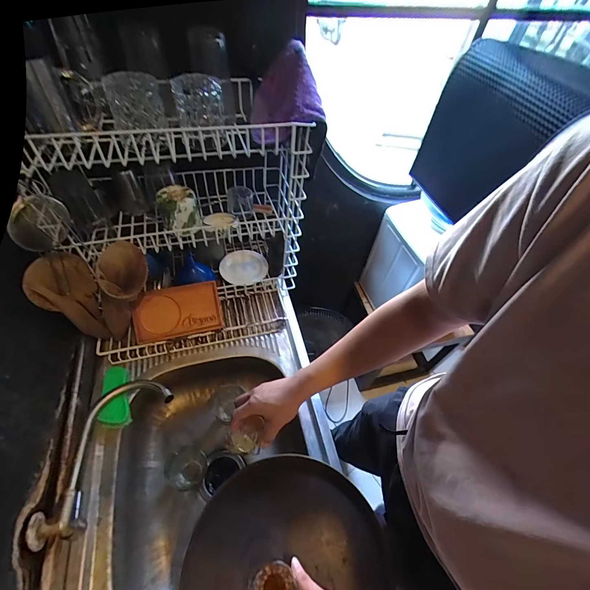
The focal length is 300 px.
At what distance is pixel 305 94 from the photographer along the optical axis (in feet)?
1.722

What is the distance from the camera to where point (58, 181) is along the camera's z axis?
527 millimetres

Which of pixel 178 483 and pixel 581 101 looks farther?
pixel 581 101

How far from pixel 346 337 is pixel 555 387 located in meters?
0.294

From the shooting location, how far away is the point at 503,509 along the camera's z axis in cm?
25.4

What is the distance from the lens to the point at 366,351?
0.472 meters

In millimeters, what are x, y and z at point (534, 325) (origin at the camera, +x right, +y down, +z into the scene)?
(178, 23, 223)

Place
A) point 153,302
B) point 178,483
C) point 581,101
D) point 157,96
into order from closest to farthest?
point 157,96
point 178,483
point 153,302
point 581,101

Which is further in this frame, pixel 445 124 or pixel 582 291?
pixel 445 124

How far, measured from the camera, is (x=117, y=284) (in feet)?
1.981

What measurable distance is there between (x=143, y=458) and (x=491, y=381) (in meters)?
0.731

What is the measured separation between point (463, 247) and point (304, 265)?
849mm

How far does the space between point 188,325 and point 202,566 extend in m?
0.448

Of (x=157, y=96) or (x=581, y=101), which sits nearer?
(x=157, y=96)

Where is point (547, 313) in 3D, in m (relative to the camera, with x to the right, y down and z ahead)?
(0.180, 0.013, 0.214)

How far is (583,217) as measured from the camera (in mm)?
187

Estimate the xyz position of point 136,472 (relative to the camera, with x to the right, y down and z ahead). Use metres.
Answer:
(-0.350, 0.393, 0.666)

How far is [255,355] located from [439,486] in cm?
48.6

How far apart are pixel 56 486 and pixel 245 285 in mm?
534

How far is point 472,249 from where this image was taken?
0.301 meters

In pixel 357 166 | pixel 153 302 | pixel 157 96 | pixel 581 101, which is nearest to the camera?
pixel 157 96

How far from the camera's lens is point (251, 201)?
719mm

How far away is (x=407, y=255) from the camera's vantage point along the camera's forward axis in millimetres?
961
